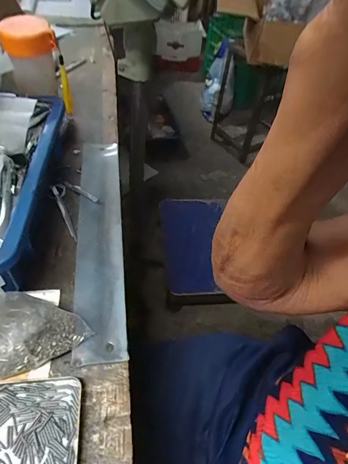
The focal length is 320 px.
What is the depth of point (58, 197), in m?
0.408
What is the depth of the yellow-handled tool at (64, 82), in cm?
52.5
